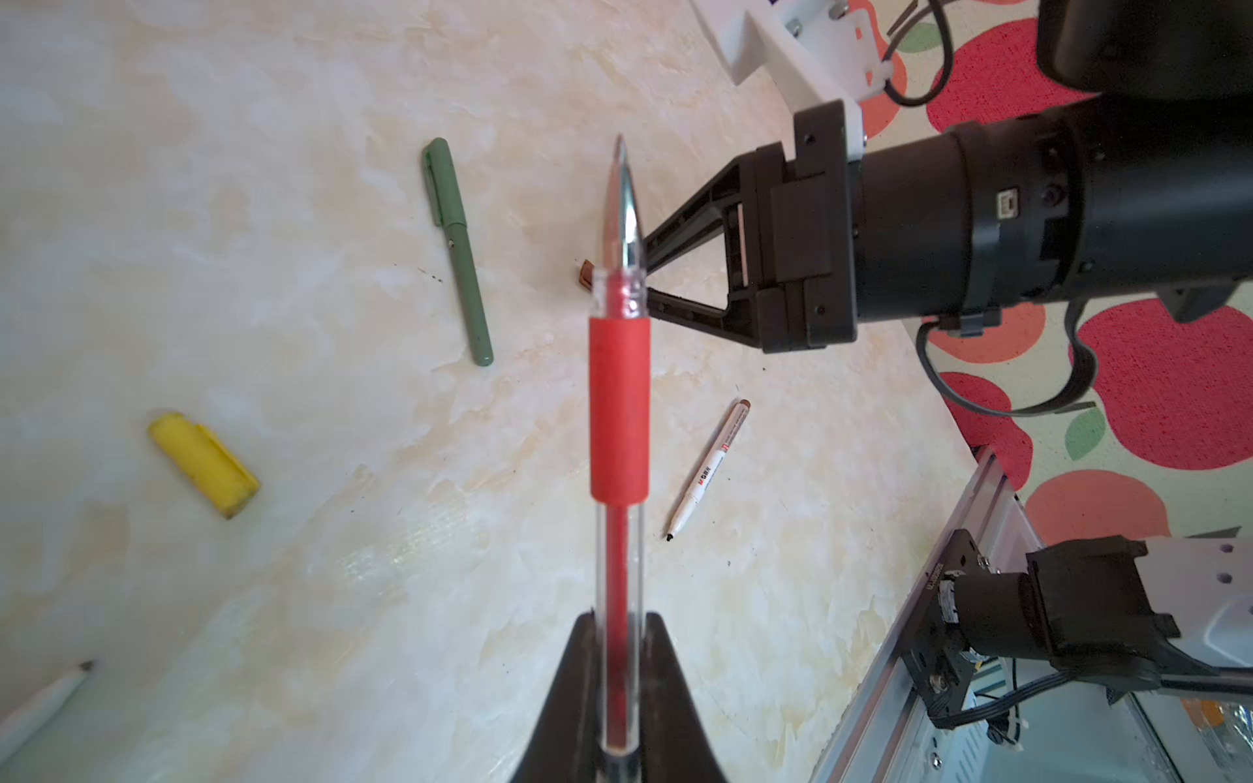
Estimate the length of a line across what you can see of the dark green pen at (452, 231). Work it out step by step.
Real span: about 13.6 cm
Edges: (431, 141), (484, 365)
Span in the image = sqrt((484 - 431)^2 + (365 - 141)^2) = 230 px
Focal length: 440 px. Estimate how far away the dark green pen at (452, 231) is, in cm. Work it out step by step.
Distance from the camera = focal length * real span / span in the image = 440 * 13.6 / 230 = 26.0 cm
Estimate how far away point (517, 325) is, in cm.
26.6
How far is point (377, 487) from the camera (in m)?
0.198
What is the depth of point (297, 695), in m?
0.162
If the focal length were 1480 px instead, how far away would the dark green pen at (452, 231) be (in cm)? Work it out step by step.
Distance from the camera = focal length * real span / span in the image = 1480 * 13.6 / 230 = 87.5 cm
